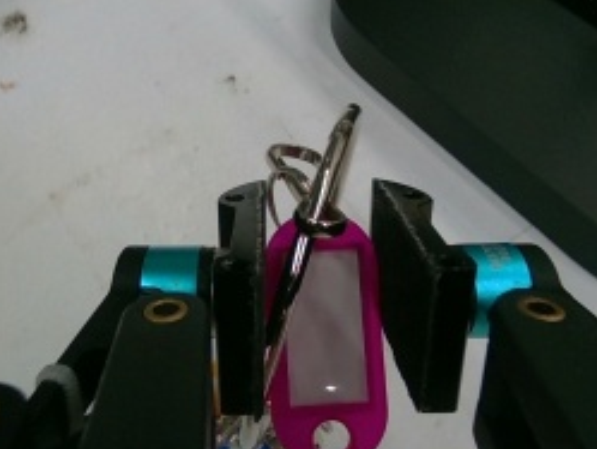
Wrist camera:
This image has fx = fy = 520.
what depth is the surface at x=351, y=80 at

In this image, the depth of the surface at x=351, y=80 is roughly 11.8 inches.

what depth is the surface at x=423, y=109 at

In this image, the depth of the surface at x=423, y=109 is roughly 10.8 inches.

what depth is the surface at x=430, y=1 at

In this image, the depth of the surface at x=430, y=1 is roughly 12.9 inches.

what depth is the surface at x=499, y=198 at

In this image, the depth of the surface at x=499, y=198 is roughly 10.5 inches.

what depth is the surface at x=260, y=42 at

In this image, the depth of the surface at x=260, y=42 is roughly 12.4 inches.

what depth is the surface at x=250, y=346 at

In this image, the depth of the surface at x=250, y=346 is roughly 3.1 inches.

